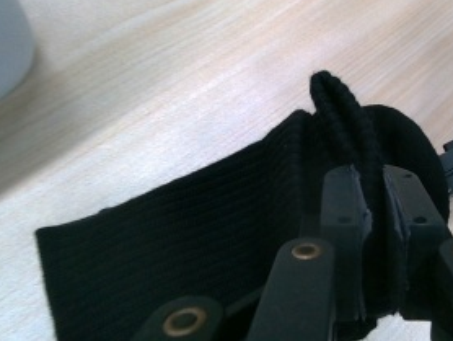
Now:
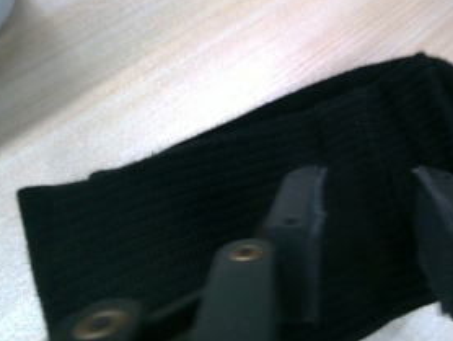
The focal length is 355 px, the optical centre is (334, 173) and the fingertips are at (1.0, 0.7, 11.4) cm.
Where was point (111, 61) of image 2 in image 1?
[113, 108]
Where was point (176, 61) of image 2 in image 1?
[169, 107]
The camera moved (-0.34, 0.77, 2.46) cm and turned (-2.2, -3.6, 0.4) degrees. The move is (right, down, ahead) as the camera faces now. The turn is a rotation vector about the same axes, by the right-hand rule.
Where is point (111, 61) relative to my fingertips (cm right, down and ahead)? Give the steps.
Same point in image 1: (113, 108)
Lens distortion: small
Corrected for the turn = (113, 108) rotated by (2.2, 3.6, -0.4) degrees = (141, 98)
Disparity in y = 98 - 61 = 37 px
Pixels from centre = 98 - 173 = -75 px
Depth = (focal length * move down - pixels from centre * move ahead) / disparity = (355 * 0.77 - (-75) * 2.46) / 37 = (273.35 - (-184.5)) / 37 = 457.85 / 37 = 12.4 cm
Right of the camera = (x - centre x) * depth / focal length = (111 - 334) * 12.4 / 355 = -7.8 cm
Down from the camera = (y - centre y) * depth / focal length = (61 - 173) * 12.4 / 355 = -3.9 cm
From the fingertips = (right, down, depth) - fingertips = (-7.8, -3.9, 12.4) - (1.0, 0.7, 11.4) = (-8.8, -4.6, 1.0) cm
Between the fingers? no
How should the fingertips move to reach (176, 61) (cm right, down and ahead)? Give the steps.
Same point in image 1: (169, 107)
Lens distortion: small
Corrected for the turn = (169, 107) rotated by (2.2, 3.6, -0.4) degrees = (194, 96)
Disparity in y = 96 - 61 = 35 px
Pixels from centre = 96 - 173 = -77 px
Depth = (focal length * move down - pixels from centre * move ahead) / disparity = (355 * 0.77 - (-77) * 2.46) / 35 = (273.35 - (-189.42)) / 35 = 462.77 / 35 = 13.2 cm
Right of the camera = (x - centre x) * depth / focal length = (176 - 334) * 13.2 / 355 = -5.9 cm
Down from the camera = (y - centre y) * depth / focal length = (61 - 173) * 13.2 / 355 = -4.2 cm
From the fingertips = (right, down, depth) - fingertips = (-5.9, -4.2, 13.2) - (1.0, 0.7, 11.4) = (-6.9, -4.9, 1.8) cm
Between the fingers? no
